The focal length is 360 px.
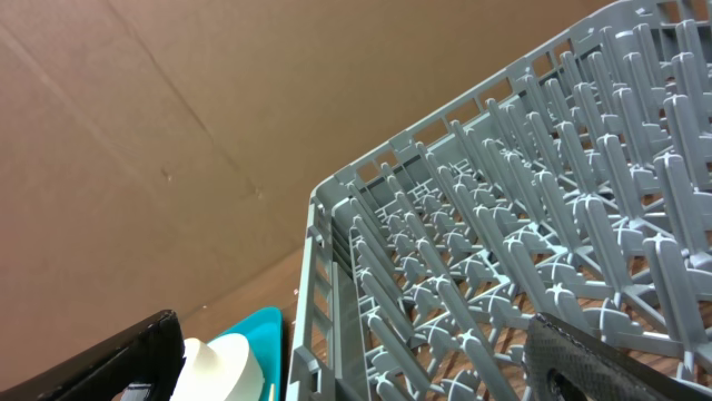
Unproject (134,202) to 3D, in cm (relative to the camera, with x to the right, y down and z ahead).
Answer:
(-36.5, 0.5, 59.8)

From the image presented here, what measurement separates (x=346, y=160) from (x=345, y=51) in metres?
0.170

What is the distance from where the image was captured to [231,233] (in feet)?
2.082

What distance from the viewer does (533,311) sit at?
0.873 ft

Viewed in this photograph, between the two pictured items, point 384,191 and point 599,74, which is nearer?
point 599,74

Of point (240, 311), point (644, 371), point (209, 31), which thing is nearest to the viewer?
point (644, 371)

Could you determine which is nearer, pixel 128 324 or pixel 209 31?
pixel 209 31

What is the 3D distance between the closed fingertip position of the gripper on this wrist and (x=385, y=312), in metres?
0.222

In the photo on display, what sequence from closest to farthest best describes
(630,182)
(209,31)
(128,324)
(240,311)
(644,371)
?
1. (644,371)
2. (630,182)
3. (209,31)
4. (240,311)
5. (128,324)

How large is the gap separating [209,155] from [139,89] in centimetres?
13.6

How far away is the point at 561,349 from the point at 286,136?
542 mm

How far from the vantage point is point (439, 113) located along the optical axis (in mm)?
498

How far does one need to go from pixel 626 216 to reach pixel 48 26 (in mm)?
722

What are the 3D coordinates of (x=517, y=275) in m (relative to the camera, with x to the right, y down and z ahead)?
(0.108, 0.050, 0.234)

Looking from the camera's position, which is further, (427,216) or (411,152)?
(411,152)

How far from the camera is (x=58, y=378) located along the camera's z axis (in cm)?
6.0

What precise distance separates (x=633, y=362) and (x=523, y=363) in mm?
205

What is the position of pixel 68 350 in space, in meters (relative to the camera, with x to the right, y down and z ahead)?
(-0.553, 0.294, 0.695)

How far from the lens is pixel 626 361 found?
0.067 metres

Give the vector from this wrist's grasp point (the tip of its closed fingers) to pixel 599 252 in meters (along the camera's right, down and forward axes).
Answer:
(0.165, 0.001, 0.145)

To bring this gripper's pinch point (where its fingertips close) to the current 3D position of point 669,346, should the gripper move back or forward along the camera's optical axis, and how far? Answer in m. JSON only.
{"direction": "forward", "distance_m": 0.112}

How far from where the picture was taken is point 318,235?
0.410 metres

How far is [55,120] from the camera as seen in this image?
0.540 m

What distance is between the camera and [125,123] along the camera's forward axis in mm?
551

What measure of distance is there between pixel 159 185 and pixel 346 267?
0.365 m

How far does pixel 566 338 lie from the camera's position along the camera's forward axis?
0.078 meters

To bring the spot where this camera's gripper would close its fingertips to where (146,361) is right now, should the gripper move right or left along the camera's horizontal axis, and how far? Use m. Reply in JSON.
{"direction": "left", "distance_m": 0.046}
